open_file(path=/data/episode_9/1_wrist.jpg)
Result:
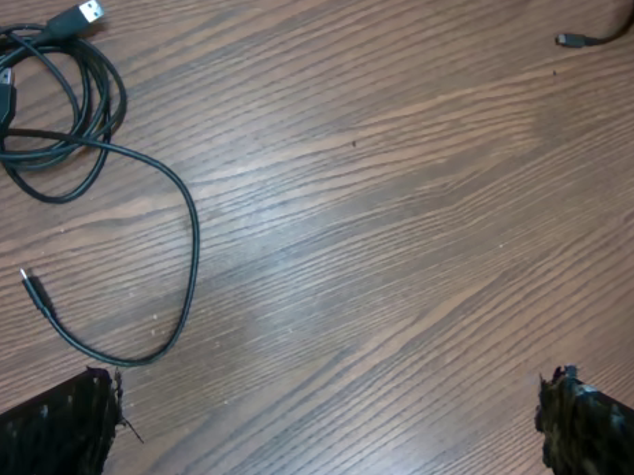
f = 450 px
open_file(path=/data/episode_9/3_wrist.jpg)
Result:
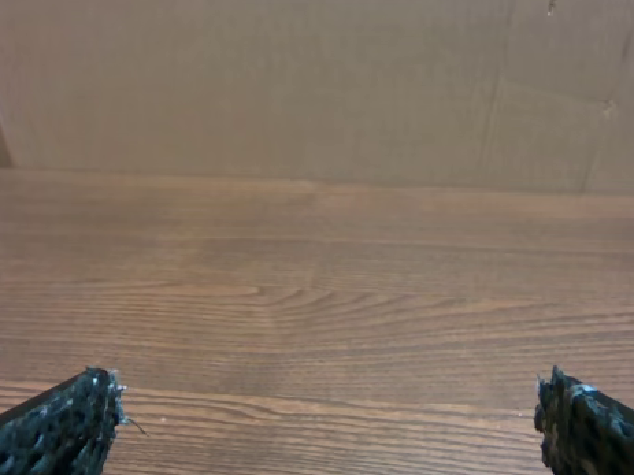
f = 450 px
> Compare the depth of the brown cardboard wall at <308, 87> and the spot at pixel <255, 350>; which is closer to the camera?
For the brown cardboard wall at <308, 87> versus the spot at pixel <255, 350>, closer to the camera is the spot at pixel <255, 350>.
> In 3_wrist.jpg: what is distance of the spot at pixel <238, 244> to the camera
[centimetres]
The spot at pixel <238, 244> lies at roughly 47.5 centimeters from the camera.
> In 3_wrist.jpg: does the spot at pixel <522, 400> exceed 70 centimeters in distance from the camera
no
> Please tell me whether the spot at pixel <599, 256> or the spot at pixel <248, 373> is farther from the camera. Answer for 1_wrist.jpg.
Of the pair the spot at pixel <599, 256> and the spot at pixel <248, 373>, the one farther out is the spot at pixel <599, 256>.
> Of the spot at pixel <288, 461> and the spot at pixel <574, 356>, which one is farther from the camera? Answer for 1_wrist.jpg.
Of the spot at pixel <574, 356> and the spot at pixel <288, 461>, the one with the larger depth is the spot at pixel <574, 356>.
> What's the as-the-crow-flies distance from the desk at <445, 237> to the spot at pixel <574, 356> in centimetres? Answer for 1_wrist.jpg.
Measured point to point, the desk at <445, 237> and the spot at pixel <574, 356> are 16.2 centimeters apart.
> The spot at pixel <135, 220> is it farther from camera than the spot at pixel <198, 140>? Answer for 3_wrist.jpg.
no
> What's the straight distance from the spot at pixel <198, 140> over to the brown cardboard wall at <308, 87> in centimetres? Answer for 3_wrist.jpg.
The spot at pixel <198, 140> and the brown cardboard wall at <308, 87> are 17.1 centimeters apart.
